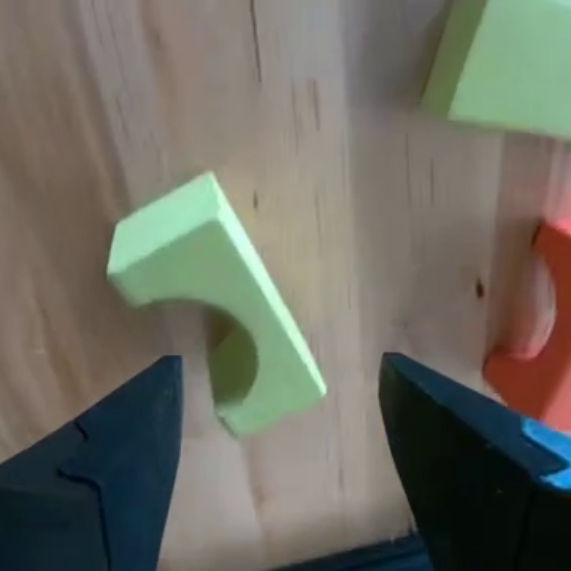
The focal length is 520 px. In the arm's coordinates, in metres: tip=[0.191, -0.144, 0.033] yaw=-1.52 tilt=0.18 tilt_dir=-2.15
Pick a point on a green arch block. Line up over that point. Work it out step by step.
Green arch block: at (216, 302)
Spot straight below the gripper: (269, 329)
Gap right in the picture ≈ -0.014 m
Gap up in the picture ≈ 0.009 m
Picture right, in the arm's axes = (cos(yaw), sin(yaw)) = (cos(-1.52), sin(-1.52)) = (0.051, -0.999)
Picture up, in the arm's axes = (-sin(yaw), cos(yaw)) = (0.999, 0.051)
Move = gap right × picture right + gap up × picture up = -0.014 × (0.051, -0.999) + 0.009 × (0.999, 0.051) = (0.008, 0.014) m
New position = tip + move = (0.191, -0.144) + (0.008, 0.014) = (0.199, -0.130) m
Distance to move = √(0.008² + 0.014²) = 0.016 m
Lined up to begin with (within 0.02 m)? 0.016 < 0.02, so yes
